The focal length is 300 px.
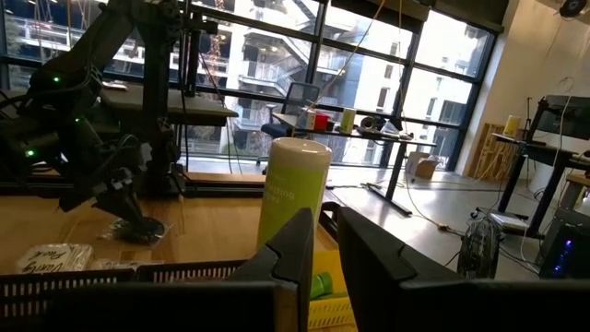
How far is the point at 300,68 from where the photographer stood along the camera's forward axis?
364.3 centimetres

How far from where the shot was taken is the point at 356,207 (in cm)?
325.1

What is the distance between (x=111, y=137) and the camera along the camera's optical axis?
0.945 meters

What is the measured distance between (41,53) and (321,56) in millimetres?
2891

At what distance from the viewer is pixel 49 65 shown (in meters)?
0.433

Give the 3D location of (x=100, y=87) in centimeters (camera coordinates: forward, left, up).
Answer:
(47.1, 31.8, 12.6)

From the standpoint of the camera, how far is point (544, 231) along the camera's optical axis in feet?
10.842

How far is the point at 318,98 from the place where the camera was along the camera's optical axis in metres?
3.555

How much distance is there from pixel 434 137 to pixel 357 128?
7.843 ft

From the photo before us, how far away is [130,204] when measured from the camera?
499 mm

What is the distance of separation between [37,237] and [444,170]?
218.47 inches

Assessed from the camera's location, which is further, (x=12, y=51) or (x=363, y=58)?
(x=363, y=58)

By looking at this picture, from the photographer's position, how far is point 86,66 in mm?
447

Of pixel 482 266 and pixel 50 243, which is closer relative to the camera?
pixel 50 243

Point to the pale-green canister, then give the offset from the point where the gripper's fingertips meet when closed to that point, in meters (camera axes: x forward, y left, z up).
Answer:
[294,188], offset (0.378, 0.020, -0.017)

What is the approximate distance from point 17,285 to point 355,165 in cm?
425.7

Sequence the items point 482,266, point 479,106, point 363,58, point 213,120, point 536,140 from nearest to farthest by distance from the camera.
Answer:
point 213,120 < point 482,266 < point 536,140 < point 363,58 < point 479,106

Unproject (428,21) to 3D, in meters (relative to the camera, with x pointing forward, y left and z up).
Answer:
(4.109, -1.763, 2.003)
